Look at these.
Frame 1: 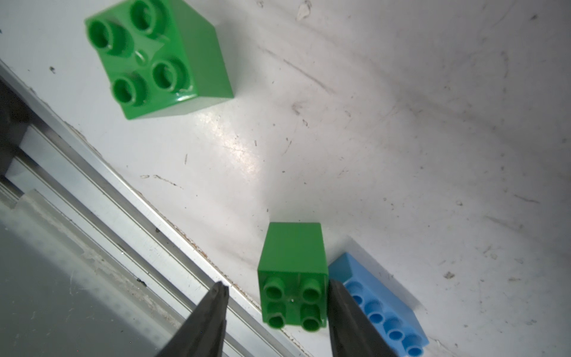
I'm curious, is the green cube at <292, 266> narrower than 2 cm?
No
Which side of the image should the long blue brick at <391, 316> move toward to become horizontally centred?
Left
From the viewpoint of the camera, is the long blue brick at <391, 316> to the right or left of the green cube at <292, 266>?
Right
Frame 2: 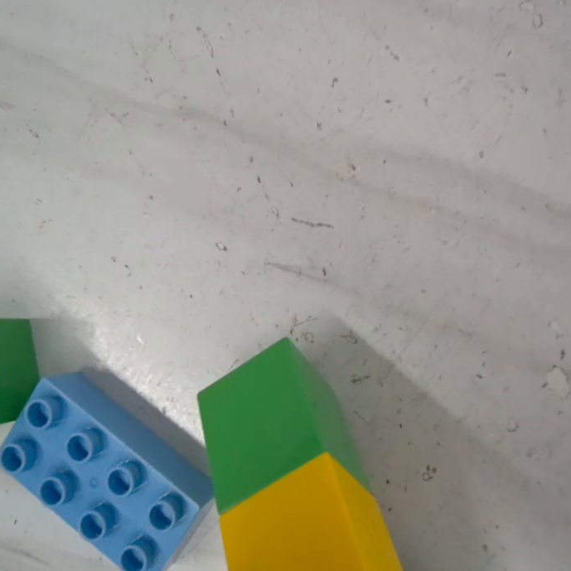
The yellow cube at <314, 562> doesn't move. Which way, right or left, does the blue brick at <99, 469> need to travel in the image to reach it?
Right
